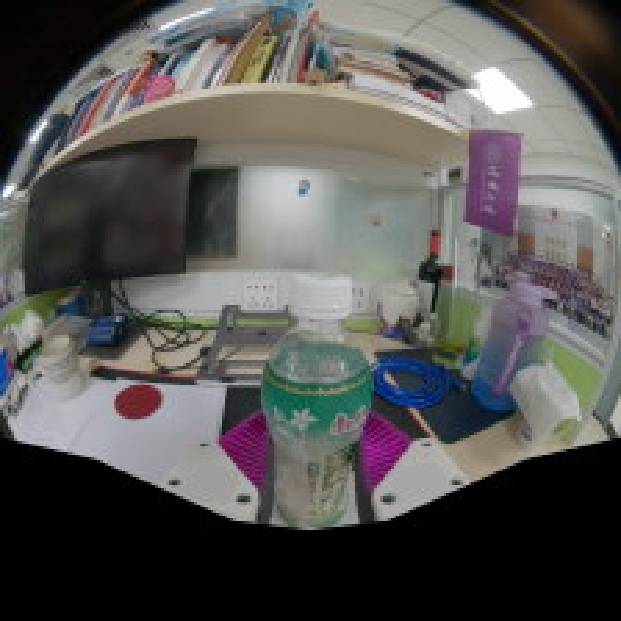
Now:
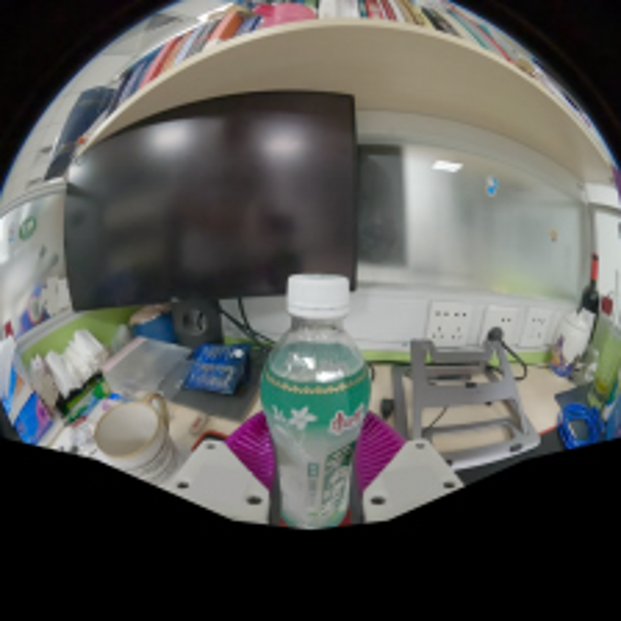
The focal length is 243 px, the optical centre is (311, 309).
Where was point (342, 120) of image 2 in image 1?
[185, 157]
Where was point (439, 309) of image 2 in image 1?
[249, 283]
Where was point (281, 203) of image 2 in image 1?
[142, 217]
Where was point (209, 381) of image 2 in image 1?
[100, 337]
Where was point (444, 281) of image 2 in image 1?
[258, 264]
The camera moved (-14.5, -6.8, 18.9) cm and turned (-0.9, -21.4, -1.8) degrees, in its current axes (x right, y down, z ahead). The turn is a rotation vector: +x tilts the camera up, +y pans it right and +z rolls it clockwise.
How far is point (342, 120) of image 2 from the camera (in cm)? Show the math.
Match in image 1: (185, 157)
Lens distortion: too large to triangulate
Estimated depth ≈ 26.7 cm
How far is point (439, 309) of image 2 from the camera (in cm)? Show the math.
Match in image 1: (249, 283)
Lens distortion: too large to triangulate
Estimated depth ≈ 37.4 cm
